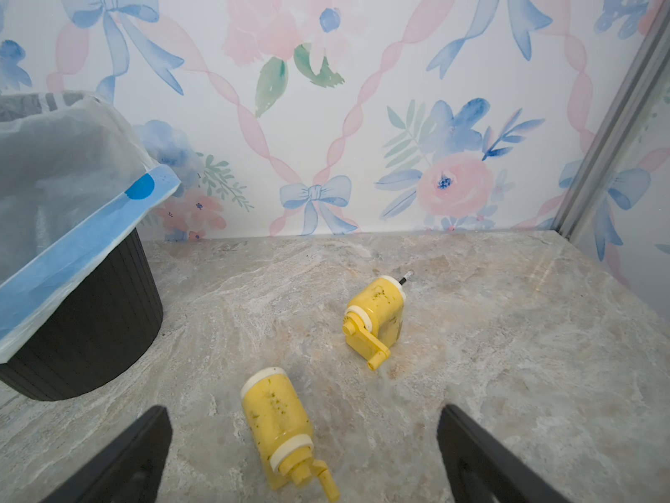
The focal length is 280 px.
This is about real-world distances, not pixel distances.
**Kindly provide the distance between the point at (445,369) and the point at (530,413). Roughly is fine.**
9cm.

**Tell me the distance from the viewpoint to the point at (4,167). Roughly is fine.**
17cm.

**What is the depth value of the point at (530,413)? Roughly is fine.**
32cm.

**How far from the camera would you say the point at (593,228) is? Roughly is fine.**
59cm.

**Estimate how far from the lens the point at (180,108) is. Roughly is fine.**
46cm.

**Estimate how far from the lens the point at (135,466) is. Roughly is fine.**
7cm.

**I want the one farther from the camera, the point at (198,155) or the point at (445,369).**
The point at (198,155).

